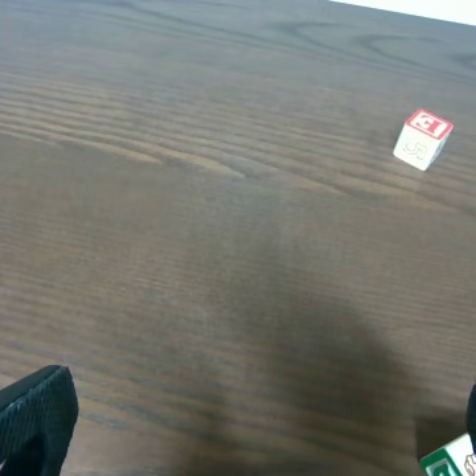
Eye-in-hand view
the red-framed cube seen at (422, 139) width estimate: 3.1 centimeters
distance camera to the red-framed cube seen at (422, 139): 32.3 centimeters
